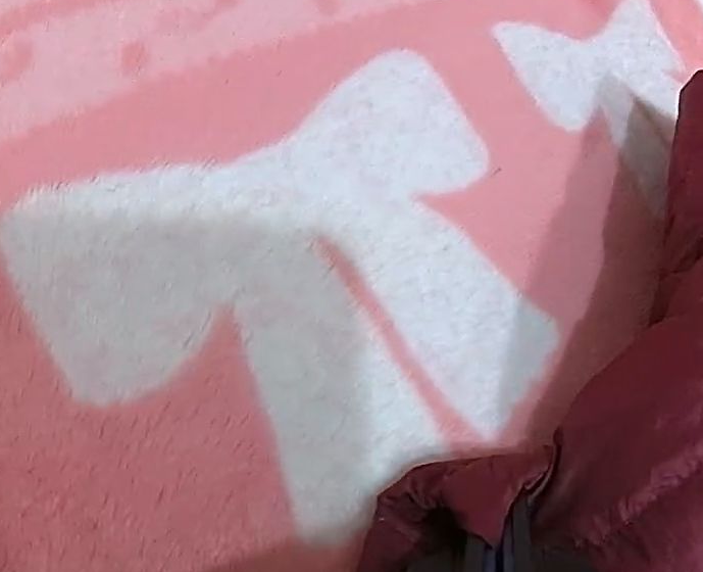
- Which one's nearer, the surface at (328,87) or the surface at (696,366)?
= surface at (696,366)
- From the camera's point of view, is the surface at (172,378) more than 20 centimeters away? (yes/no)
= no
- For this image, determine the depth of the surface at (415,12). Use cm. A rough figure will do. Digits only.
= 17
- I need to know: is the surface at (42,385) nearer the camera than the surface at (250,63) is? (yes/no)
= yes
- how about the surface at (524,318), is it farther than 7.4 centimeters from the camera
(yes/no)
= yes
